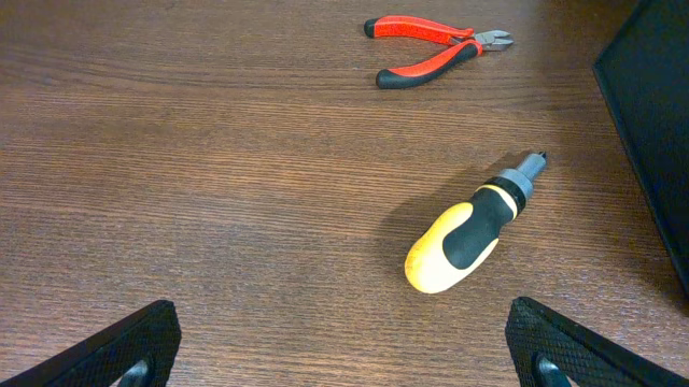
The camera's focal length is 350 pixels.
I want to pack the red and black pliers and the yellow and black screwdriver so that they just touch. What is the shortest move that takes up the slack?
About 8 cm.
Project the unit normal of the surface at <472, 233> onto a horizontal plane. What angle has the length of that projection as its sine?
About 14°.
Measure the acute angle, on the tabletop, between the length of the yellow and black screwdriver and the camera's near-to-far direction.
About 49°.
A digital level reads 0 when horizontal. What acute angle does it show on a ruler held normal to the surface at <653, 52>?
About 1°.
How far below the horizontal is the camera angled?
About 62°.
